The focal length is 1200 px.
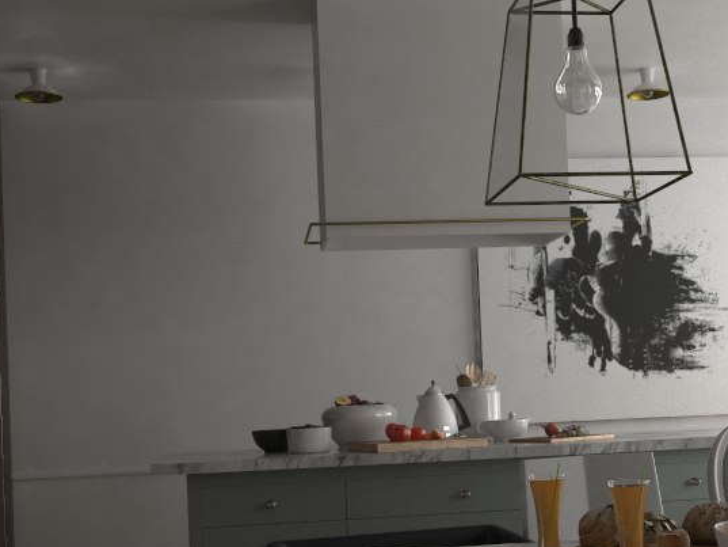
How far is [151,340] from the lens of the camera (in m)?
5.81

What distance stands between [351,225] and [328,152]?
0.90 feet

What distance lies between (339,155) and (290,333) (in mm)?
1688

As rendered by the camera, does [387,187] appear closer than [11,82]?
Yes

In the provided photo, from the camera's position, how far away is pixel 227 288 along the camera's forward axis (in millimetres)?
5869

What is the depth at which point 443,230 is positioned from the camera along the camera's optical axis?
438 cm

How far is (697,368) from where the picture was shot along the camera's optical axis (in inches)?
236

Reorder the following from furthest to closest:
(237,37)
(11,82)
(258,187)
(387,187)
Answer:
(258,187)
(11,82)
(237,37)
(387,187)

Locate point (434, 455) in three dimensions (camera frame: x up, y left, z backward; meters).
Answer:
(-0.60, -0.23, -3.92)

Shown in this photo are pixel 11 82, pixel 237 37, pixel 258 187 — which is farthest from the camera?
pixel 258 187

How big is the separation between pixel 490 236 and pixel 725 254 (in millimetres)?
1862

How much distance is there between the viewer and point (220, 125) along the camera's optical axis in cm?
595

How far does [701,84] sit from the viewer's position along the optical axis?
5.92 metres

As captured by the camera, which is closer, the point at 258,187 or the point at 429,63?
the point at 429,63

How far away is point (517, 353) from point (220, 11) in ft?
7.48

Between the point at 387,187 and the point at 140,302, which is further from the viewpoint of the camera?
the point at 140,302

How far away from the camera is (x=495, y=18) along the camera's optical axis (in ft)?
14.7

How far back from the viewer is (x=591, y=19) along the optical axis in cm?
485

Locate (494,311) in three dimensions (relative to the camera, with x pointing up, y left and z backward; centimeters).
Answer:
(-19, -65, -594)

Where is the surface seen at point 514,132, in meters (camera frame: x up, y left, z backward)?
(0.25, -0.26, -2.11)

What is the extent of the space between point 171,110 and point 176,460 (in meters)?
2.41

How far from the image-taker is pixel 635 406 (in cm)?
595

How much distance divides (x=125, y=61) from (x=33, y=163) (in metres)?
0.89
